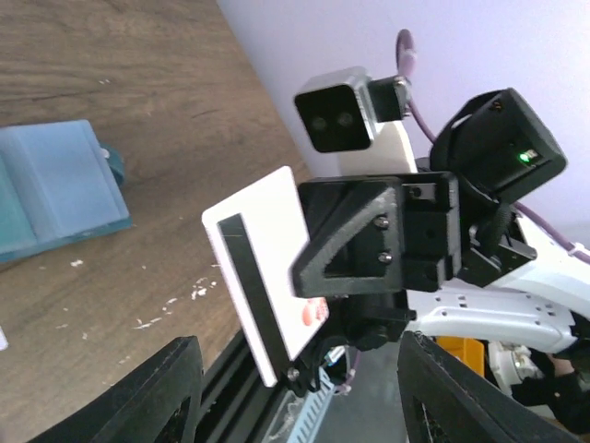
[request] What's the depth of the surface at <508, 284> in this frame? [mm] A rough figure will do.
[reply] Roughly 341mm.
[request] Is distance camera to the surface at <463, 19> smaller than 300mm? True or false?
[reply] False.
[request] Camera-wise, the surface at <376, 26> or the surface at <481, 243>, which is closer?
[reply] The surface at <481, 243>.
[request] How far into the scene is the surface at <158, 320>, counting from the camera? [mm] A rough figure will do.
[reply] Roughly 342mm.
